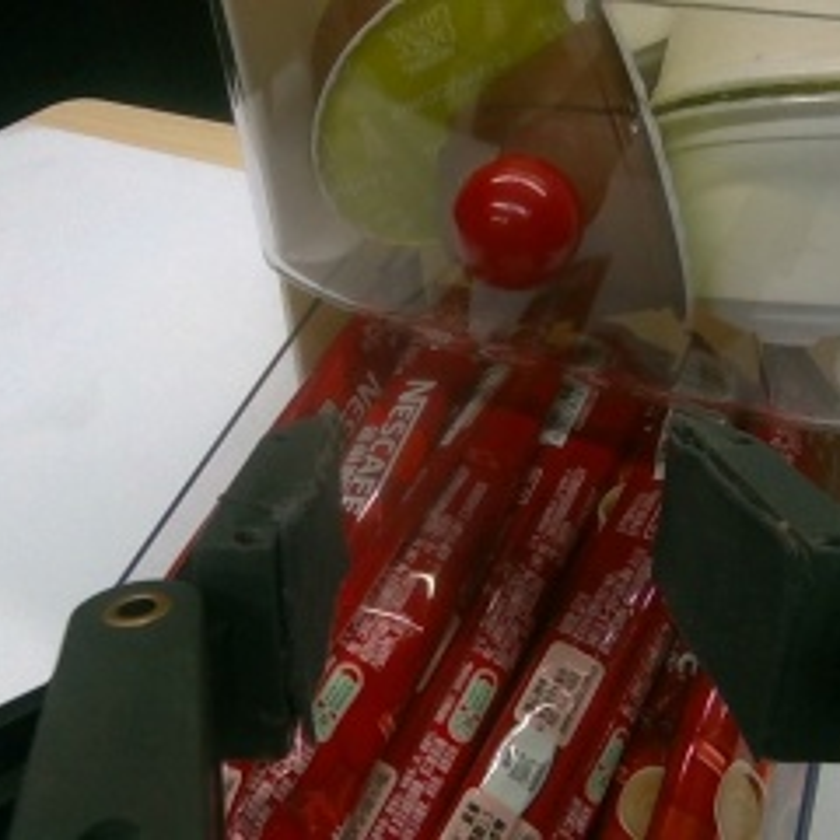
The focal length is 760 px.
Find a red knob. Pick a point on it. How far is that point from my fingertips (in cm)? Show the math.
Where the fingertips would meet: at (492, 464), depth ≈ 11.2 cm
Red knob: at (516, 218), depth ≈ 9.8 cm
Ahead = object depth − fingertip depth = 9.8 − 11.2 = -1.4 cm
Right of the fingertips ≈ 0.2 cm
Down from the fingertips ≈ -3.2 cm
Distance = √(ahead² + right² + down²) = √((-1.4)² + 0.2² + (-3.2)²) = 3.5 cm
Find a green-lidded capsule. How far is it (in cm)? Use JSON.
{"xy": [428, 106], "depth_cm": 12.3}
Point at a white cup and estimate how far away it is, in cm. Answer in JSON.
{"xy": [813, 194], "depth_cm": 10.7}
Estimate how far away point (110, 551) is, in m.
0.235
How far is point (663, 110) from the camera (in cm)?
11.5
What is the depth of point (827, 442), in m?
0.147
